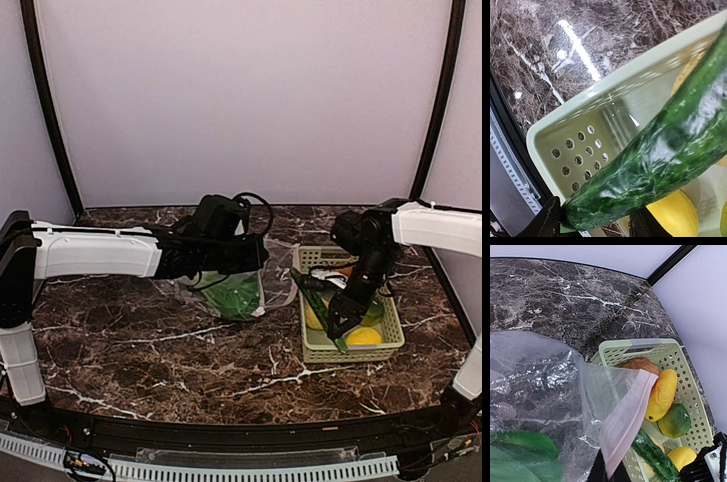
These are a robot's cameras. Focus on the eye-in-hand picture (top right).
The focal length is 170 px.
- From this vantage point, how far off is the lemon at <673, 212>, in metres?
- 0.12 m
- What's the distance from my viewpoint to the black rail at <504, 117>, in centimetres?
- 24 cm
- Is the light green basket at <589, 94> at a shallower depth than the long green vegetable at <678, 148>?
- No
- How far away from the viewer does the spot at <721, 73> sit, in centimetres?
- 4 cm
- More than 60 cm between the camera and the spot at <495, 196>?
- No
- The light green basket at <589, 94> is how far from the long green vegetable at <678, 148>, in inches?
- 2 in
